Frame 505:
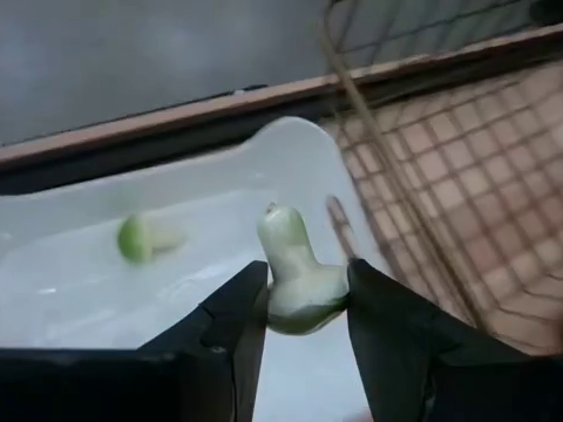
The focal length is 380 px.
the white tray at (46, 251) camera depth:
8.5 in.
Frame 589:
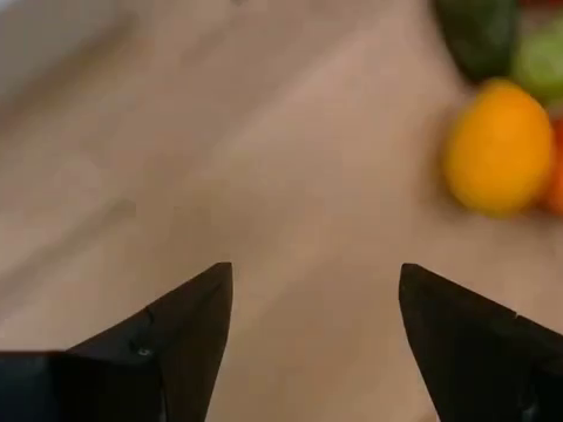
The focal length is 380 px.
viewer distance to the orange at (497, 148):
9.4 in.
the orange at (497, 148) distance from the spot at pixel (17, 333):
11.7 in.
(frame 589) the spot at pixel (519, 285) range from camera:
11.5 in.
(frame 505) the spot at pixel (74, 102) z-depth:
11.0 in.
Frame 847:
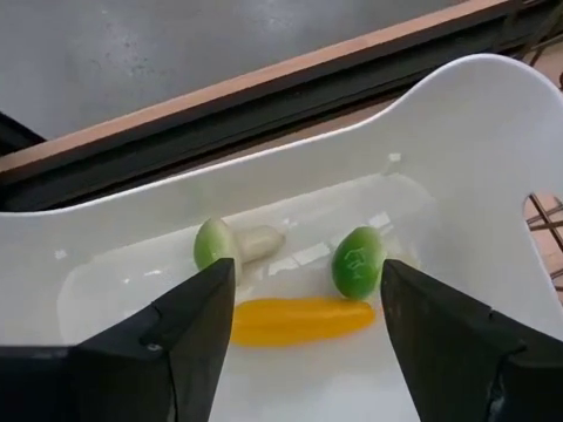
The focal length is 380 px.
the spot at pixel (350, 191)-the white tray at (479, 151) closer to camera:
The white tray at (479, 151).
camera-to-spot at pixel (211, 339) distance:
3.4 in.
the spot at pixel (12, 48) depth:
39.4 in.
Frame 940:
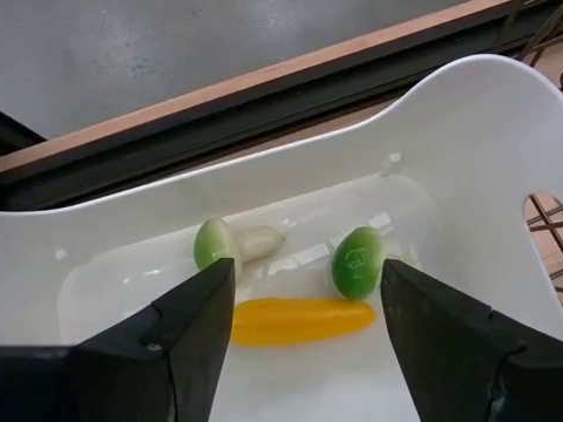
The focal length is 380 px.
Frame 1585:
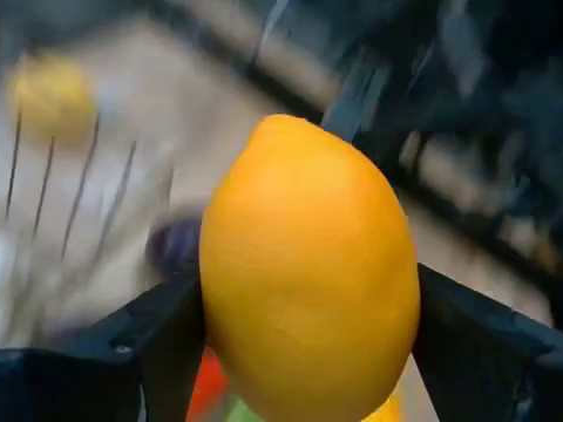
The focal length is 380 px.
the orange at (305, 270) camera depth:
3.1 in.
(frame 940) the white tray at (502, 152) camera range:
4.8 in.
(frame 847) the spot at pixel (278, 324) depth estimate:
6.0 in.
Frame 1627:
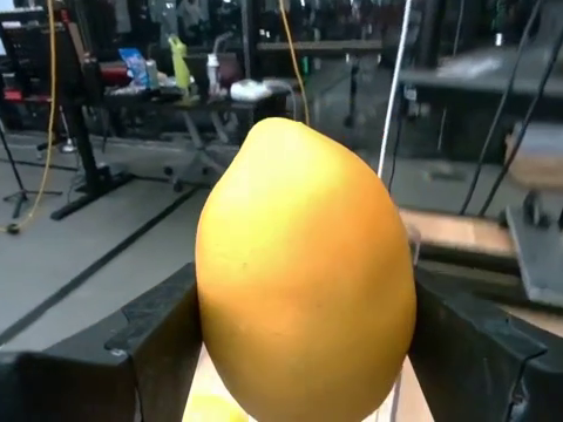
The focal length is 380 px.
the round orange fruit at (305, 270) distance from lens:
3.1 in.
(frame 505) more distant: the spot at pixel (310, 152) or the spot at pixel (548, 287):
The spot at pixel (548, 287).
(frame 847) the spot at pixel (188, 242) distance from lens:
6.8 in.
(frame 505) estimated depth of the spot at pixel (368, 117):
11.5 in.
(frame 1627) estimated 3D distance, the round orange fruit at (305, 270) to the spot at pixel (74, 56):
82.4 in.
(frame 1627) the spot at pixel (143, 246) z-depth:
80.9 in.
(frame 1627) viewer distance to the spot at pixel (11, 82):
78.2 in.
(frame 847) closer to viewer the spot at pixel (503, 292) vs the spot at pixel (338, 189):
The spot at pixel (503, 292).
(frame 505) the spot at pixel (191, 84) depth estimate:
12.2 in.
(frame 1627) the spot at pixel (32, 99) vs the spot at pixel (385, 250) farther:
The spot at pixel (32, 99).
